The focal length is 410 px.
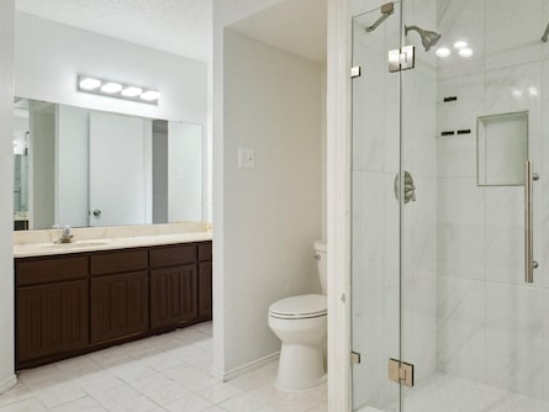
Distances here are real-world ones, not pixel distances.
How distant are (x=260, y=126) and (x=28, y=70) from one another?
6.47 feet

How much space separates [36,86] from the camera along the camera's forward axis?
340 centimetres

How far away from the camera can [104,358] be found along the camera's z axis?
3025 mm

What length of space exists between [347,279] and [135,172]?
8.65 feet

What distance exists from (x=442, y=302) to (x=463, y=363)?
13.9 inches

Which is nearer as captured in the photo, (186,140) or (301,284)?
(301,284)

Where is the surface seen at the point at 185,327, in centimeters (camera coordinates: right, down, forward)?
(-75, 105, 366)

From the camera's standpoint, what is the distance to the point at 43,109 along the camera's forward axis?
3.44 metres

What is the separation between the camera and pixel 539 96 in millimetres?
1750

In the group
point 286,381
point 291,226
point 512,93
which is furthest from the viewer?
point 291,226

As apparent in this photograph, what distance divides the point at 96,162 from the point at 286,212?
6.01 ft

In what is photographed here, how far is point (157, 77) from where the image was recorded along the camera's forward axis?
403cm

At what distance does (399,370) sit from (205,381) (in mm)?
1262

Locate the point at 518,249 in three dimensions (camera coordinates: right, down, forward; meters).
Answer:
(1.23, 0.22, 1.92)

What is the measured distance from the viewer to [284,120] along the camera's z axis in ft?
9.44

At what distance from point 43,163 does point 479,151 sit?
3.19 metres

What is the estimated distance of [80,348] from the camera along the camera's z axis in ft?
9.91

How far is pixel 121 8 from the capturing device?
3111 millimetres

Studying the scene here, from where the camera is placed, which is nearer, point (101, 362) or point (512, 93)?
point (512, 93)

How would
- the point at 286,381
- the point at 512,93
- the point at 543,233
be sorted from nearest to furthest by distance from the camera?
the point at 543,233 → the point at 512,93 → the point at 286,381

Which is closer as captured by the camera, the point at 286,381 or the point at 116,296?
the point at 286,381

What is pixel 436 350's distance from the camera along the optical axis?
2183 mm

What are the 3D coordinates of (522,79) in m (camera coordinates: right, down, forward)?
(1.21, -0.62, 1.85)
